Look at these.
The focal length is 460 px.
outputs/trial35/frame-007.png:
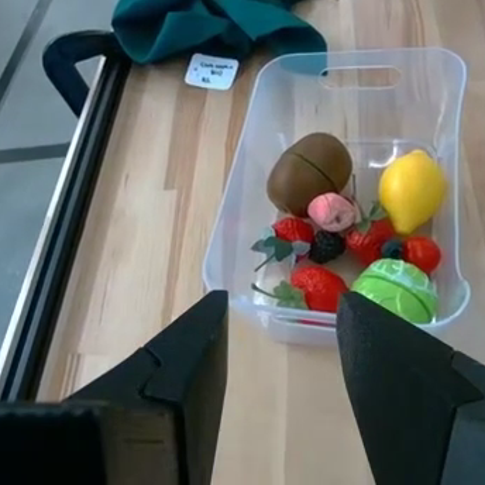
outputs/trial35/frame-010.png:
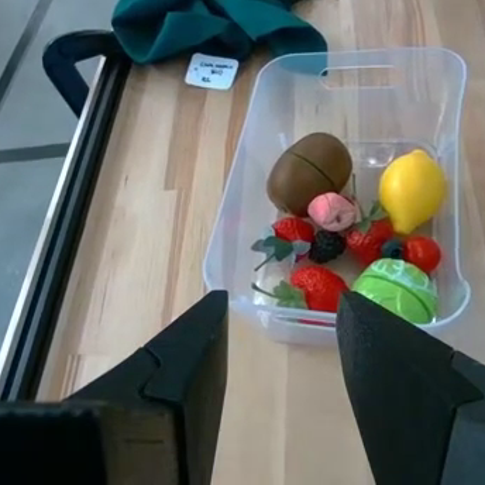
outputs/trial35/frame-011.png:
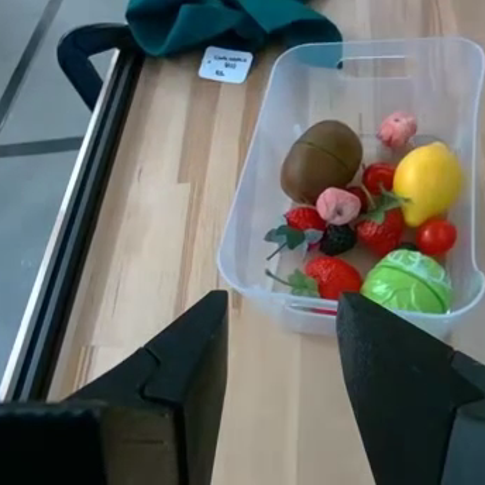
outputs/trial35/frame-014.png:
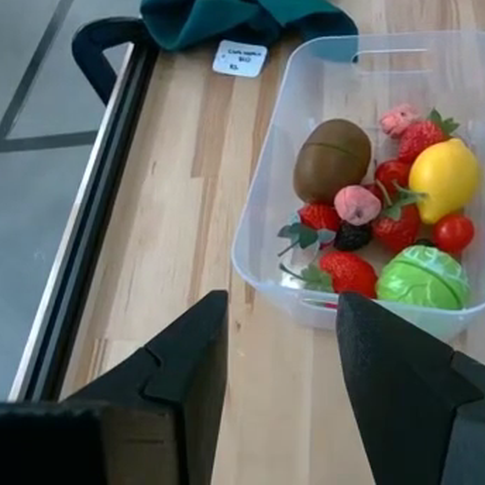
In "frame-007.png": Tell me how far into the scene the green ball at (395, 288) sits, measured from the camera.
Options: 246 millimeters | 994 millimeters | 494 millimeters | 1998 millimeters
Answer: 246 millimeters
